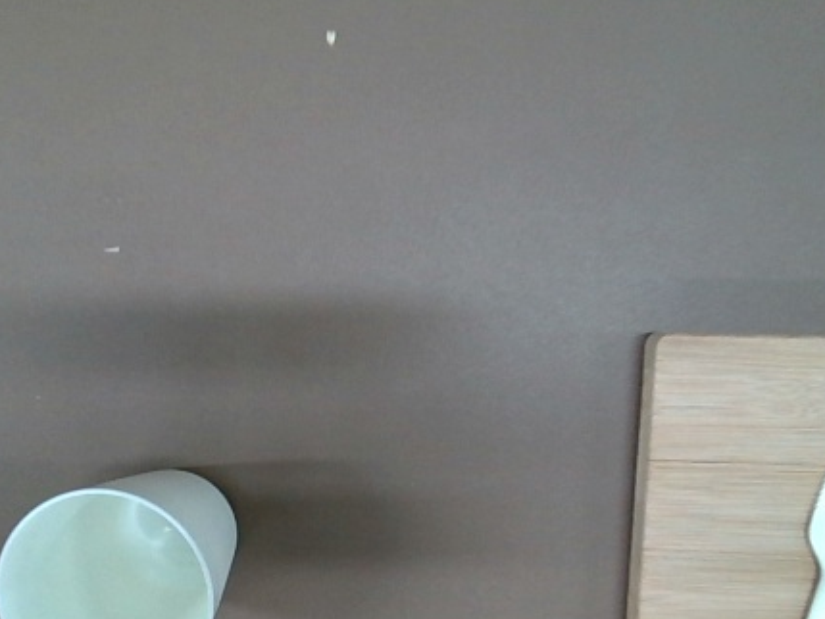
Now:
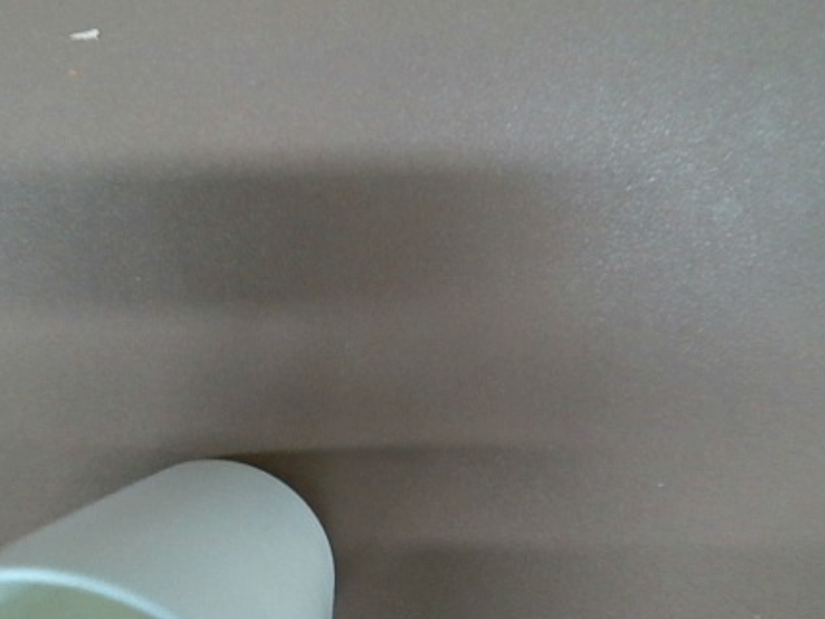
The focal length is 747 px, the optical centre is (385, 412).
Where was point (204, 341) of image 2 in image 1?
[171, 405]
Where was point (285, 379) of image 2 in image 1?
[215, 426]
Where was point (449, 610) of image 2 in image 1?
[307, 556]
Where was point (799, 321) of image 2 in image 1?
[479, 393]
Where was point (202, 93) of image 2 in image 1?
[174, 277]
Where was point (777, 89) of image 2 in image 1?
[458, 281]
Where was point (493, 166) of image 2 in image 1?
[323, 315]
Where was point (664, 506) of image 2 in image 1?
[420, 493]
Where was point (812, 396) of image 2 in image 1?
[490, 432]
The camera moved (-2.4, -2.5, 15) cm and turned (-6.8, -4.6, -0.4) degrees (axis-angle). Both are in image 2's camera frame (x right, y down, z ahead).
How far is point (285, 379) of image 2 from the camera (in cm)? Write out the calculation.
In image 1: (215, 426)
Lens distortion: small
Without the rotation = (215, 426) rotated by (6.8, 4.6, 0.4) degrees = (277, 337)
Disparity in y = 337 - 379 = -42 px
Pixels from centre = 337 - 412 = -75 px
Depth = (focal length * move down - pixels from centre * move ahead) / disparity = (747 * (-2.5) - (-75) * 15) / (-42) = (-1867.5 - (-1125)) / (-42) = -742.5 / (-42) = 17.7 cm
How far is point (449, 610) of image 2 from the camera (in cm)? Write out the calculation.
In image 1: (307, 556)
Lens distortion: small
Without the rotation = (307, 556) rotated by (6.8, 4.6, 0.4) degrees = (367, 465)
Disparity in y = 465 - 610 = -145 px
Pixels from centre = 465 - 412 = 53 px
Depth = (focal length * move down - pixels from centre * move ahead) / disparity = (747 * (-2.5) - 53 * 15) / (-145) = (-1867.5 - 795) / (-145) = -2662.5 / (-145) = 18.4 cm
